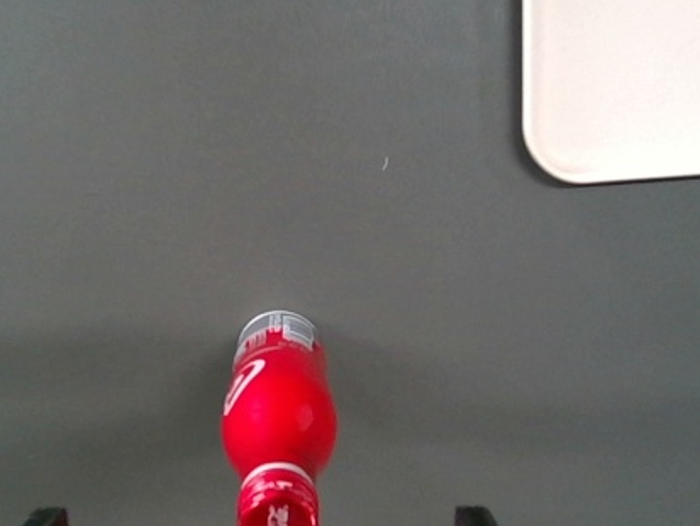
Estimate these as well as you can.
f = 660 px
1. Locate a bottle with one point. Answer in JSON.
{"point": [277, 426]}
2. What distance is the spot at pixel 465,21 from the camera at in inches? Answer in JSON.
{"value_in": 14.5}
3. The spot at pixel 250,436 from the spot at pixel 561,97, distance in inches? Answer in JSON.
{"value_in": 10.1}
4. Do you have the tray in sight? Answer in JSON.
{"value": true}
